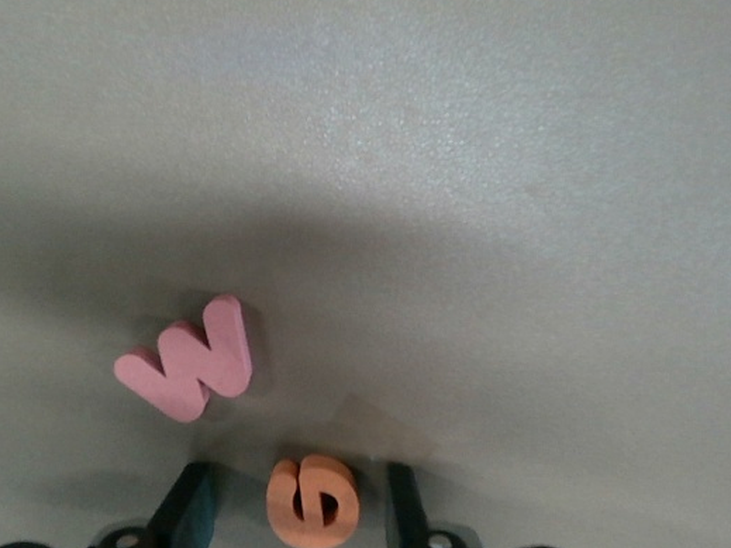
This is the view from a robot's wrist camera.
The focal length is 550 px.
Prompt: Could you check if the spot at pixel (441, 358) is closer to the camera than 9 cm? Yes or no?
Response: no

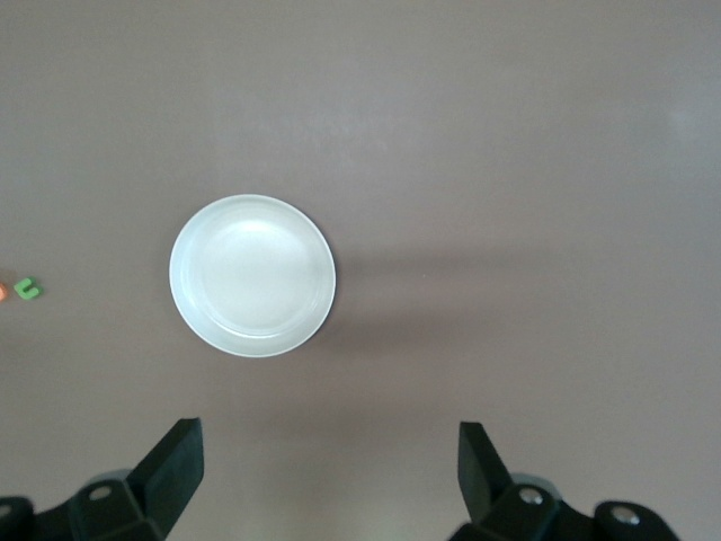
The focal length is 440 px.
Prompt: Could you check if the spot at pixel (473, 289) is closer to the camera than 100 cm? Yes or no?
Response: yes

